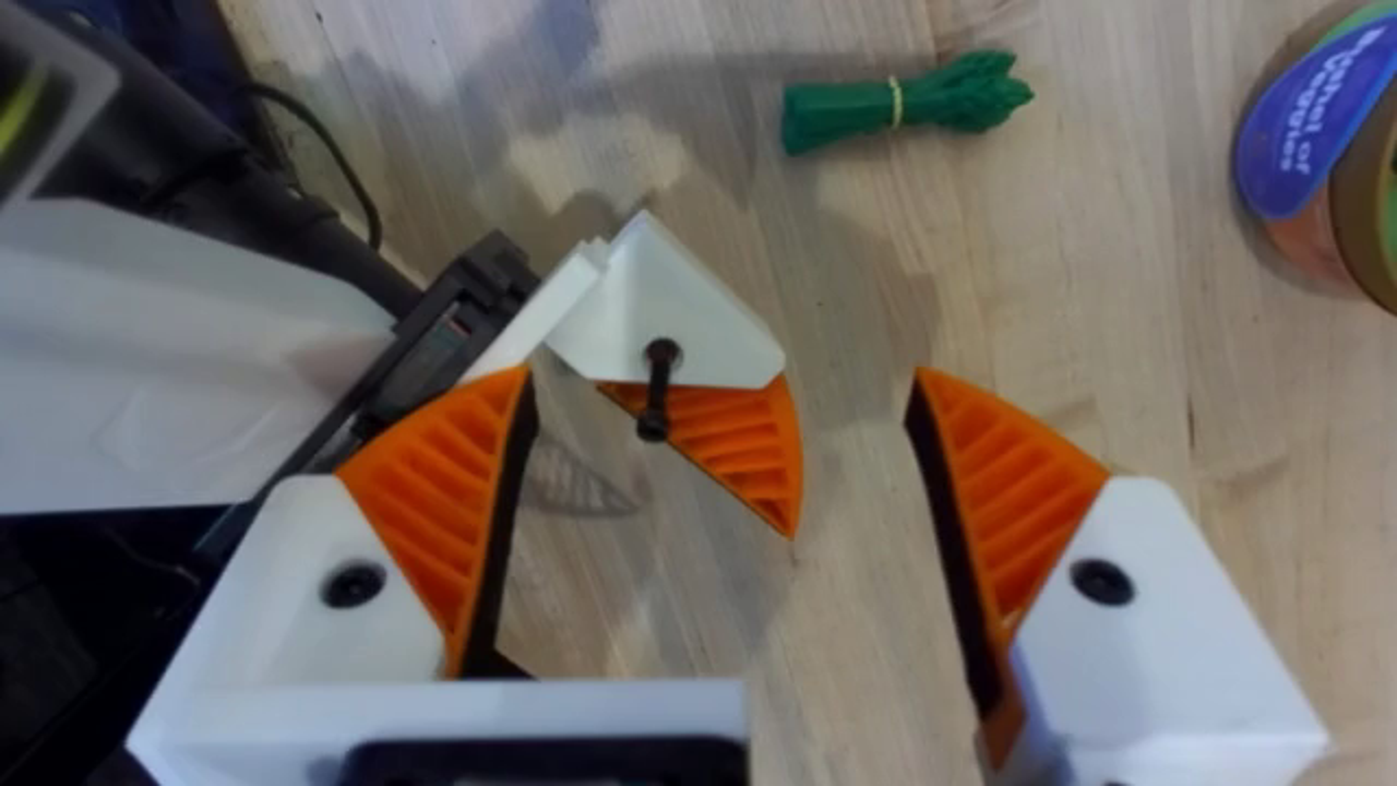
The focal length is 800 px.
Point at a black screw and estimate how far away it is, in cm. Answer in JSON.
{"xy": [655, 383], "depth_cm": 20.1}
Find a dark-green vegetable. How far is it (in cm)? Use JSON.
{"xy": [906, 105], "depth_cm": 33.3}
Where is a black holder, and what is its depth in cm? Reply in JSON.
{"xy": [448, 328], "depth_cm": 18.6}
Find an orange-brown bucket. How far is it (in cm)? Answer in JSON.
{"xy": [1321, 153], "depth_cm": 29.5}
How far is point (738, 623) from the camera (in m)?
0.445
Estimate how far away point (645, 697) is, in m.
0.094
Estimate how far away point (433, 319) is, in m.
0.185
